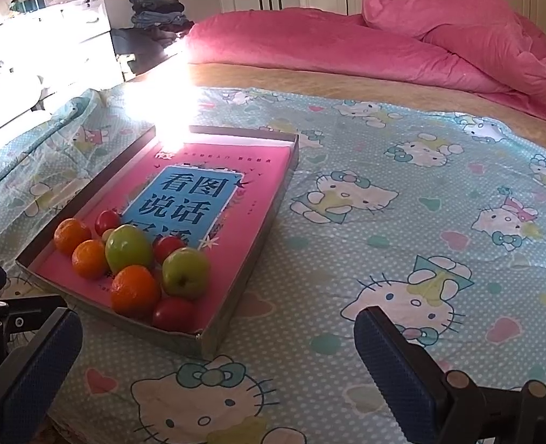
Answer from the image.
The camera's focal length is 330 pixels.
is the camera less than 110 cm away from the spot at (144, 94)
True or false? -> True.
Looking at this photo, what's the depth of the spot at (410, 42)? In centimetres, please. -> 73.8
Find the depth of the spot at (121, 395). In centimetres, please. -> 21.0
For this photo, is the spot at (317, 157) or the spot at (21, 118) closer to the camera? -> spot at (317, 157)
